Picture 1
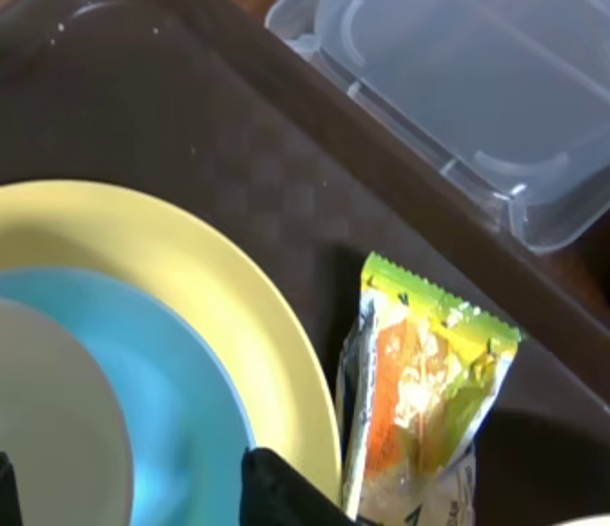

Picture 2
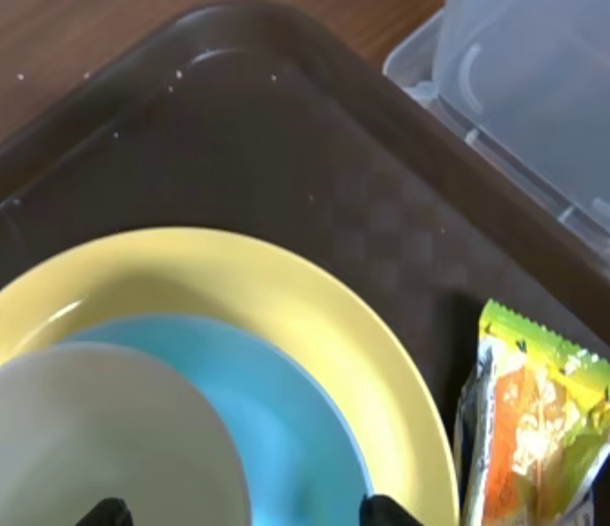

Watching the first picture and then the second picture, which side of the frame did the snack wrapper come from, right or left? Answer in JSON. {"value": "left"}
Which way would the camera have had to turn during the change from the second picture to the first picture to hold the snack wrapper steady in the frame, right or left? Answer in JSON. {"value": "left"}
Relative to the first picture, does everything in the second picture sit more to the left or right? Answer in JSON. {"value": "right"}
